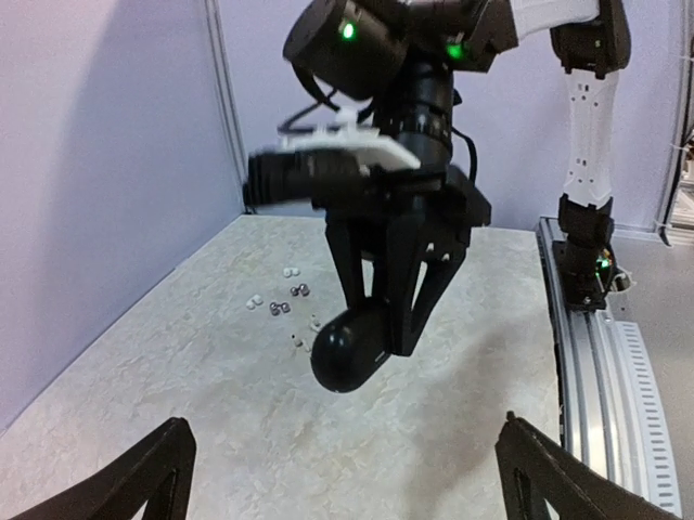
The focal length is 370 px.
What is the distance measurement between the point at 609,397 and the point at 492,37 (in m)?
0.401

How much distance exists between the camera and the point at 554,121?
61.1cm

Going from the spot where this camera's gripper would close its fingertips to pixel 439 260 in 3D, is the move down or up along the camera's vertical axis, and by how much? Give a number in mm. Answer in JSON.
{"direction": "up", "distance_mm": 49}

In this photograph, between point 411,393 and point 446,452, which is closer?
point 446,452

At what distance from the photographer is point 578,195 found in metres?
0.450

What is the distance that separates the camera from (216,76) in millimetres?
798

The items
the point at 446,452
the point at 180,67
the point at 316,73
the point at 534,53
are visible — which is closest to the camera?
the point at 316,73

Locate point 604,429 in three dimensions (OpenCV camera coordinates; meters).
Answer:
(0.285, 0.191, 0.304)

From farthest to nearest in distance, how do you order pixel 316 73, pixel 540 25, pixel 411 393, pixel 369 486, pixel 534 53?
1. pixel 534 53
2. pixel 411 393
3. pixel 369 486
4. pixel 540 25
5. pixel 316 73

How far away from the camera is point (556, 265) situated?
564 millimetres

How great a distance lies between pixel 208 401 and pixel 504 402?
355mm

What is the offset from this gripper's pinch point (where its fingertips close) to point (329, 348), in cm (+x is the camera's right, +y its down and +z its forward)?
(-0.7, -0.9, 7.8)

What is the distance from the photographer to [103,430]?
1.229 ft

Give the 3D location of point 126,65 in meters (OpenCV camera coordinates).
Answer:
(-0.412, -0.359, 0.553)

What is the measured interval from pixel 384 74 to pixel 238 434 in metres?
0.383

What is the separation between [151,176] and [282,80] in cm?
36.4

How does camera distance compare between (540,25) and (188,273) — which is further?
(188,273)

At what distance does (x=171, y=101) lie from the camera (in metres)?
0.681

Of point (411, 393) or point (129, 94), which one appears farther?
point (129, 94)

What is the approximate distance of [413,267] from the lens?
18.9 centimetres

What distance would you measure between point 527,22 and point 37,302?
28.51 inches

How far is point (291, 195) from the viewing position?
0.144 metres

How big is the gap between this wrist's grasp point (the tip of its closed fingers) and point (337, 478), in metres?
0.282

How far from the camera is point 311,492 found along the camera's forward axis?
1.008 ft

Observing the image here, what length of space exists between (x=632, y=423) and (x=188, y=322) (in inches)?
25.16

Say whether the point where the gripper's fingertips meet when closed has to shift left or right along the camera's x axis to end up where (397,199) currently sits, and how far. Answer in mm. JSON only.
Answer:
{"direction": "right", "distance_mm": 27}

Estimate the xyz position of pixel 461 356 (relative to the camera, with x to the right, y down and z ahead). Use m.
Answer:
(0.148, 0.129, 0.440)
